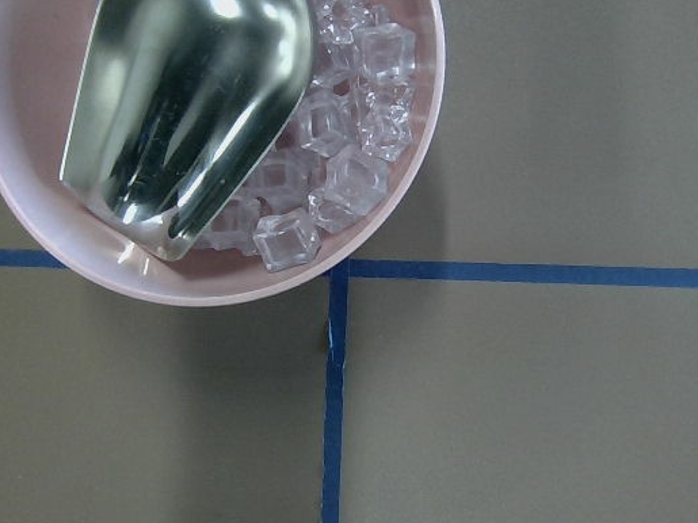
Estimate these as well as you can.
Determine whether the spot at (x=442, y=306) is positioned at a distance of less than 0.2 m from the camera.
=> No
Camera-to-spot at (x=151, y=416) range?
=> 0.356 m
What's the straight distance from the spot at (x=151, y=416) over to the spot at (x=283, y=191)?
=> 0.153 m
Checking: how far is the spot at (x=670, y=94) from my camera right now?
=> 0.328 m
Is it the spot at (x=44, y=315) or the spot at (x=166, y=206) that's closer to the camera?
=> The spot at (x=166, y=206)
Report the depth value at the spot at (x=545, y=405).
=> 0.330 m
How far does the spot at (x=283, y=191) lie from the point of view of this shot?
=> 0.305 m
